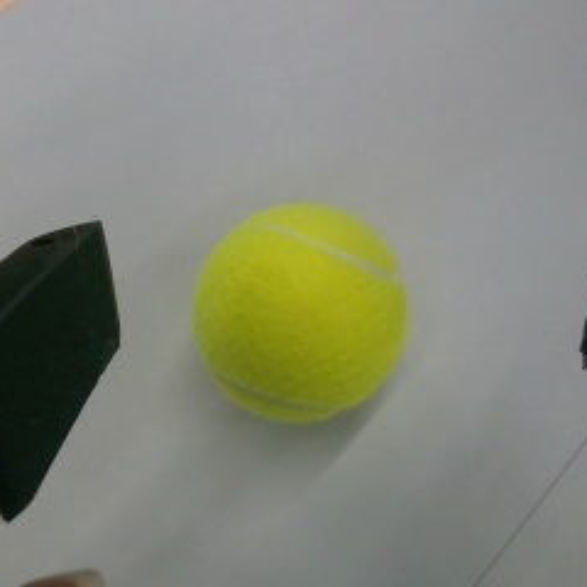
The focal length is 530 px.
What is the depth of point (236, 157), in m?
0.22
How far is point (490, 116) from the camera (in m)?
0.24
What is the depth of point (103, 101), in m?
0.22
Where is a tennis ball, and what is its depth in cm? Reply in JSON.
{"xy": [302, 302], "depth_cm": 13.6}
